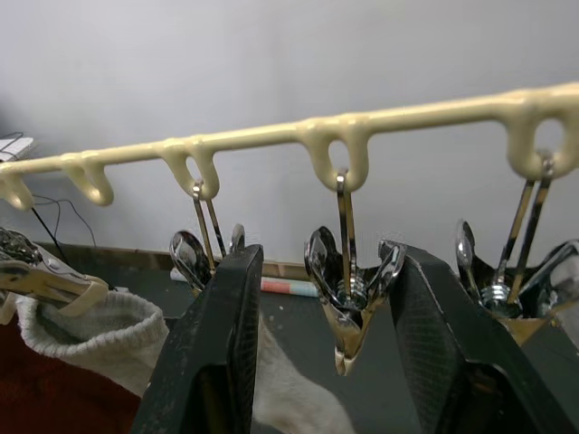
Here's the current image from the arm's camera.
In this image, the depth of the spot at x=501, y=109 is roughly 8 cm.
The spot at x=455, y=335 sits 6 cm from the camera.
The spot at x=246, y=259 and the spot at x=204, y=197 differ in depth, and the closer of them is the spot at x=246, y=259.
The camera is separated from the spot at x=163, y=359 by 6 cm.
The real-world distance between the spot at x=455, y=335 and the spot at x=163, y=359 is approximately 5 cm.
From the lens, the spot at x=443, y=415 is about 7 cm away.
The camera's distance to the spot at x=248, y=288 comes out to 8 cm.
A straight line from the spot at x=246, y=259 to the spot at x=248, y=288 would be 1 cm long.
